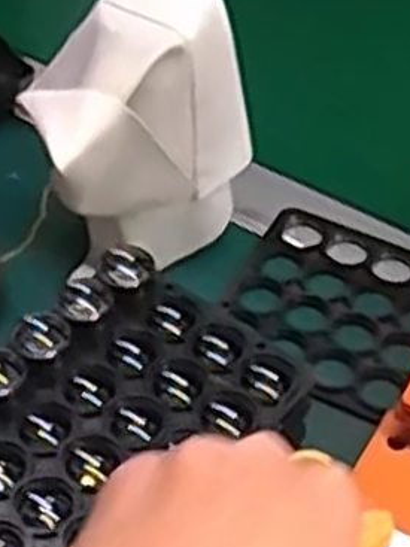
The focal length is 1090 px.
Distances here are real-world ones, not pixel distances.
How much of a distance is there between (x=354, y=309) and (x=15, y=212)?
0.584 ft

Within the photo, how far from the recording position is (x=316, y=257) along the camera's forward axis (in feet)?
1.734

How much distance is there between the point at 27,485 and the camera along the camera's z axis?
376 mm

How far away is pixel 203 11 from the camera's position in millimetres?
464

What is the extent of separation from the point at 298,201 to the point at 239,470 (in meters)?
0.290

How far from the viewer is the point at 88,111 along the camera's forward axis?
1.454ft

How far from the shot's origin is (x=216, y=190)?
1.642ft

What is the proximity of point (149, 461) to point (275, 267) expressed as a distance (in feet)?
0.765

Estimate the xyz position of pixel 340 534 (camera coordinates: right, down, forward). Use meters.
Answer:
(0.037, 0.070, 0.290)

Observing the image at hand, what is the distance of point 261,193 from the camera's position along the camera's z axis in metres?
0.563

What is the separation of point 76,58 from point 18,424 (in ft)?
0.525

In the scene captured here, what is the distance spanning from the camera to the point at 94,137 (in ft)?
1.456

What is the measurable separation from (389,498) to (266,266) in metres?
0.155

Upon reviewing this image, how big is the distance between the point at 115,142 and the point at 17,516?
0.164 metres

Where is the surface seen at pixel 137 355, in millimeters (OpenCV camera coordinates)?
(-26, 31, 417)

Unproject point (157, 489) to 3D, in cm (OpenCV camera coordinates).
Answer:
(-1.3, 5.7, 28.3)

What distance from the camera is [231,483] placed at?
0.934 ft

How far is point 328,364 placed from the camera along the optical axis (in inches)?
18.90
